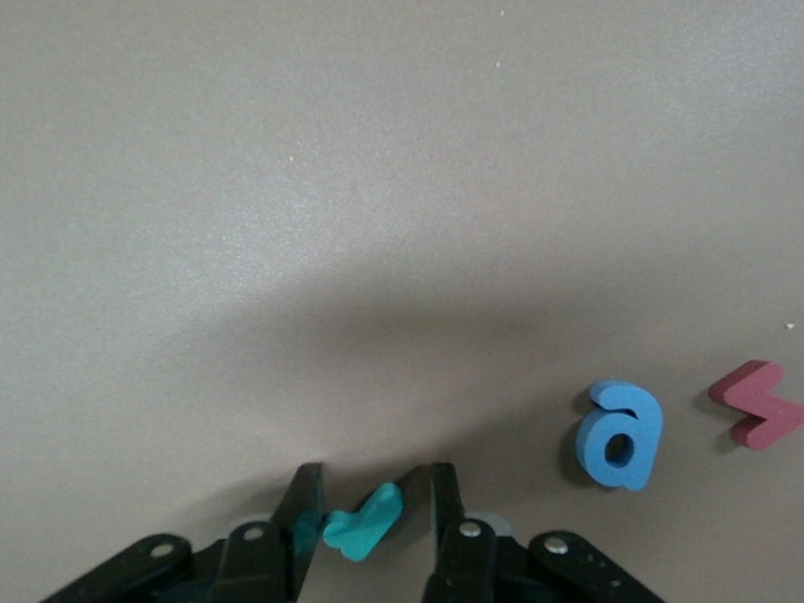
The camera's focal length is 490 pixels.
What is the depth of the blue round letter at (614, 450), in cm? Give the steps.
True size ≈ 3.4 cm
Endpoints: (605, 487), (631, 384)
Size in pixels = √((631 - 605)² + (487 - 384)²) = 106 px
Distance = focal length · true size / size in pixels = 490 · 3.4 / 106 = 15.7 cm
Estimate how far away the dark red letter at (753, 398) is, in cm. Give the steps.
True size ≈ 2.6 cm
Endpoints: (737, 368), (777, 440)
Size in pixels = √((777 - 737)² + (440 - 368)²) = 82 px
Distance = focal length · true size / size in pixels = 490 · 2.6 / 82 = 15.5 cm
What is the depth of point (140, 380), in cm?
14.9
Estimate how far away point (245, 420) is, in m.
0.15
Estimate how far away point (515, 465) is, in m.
0.16
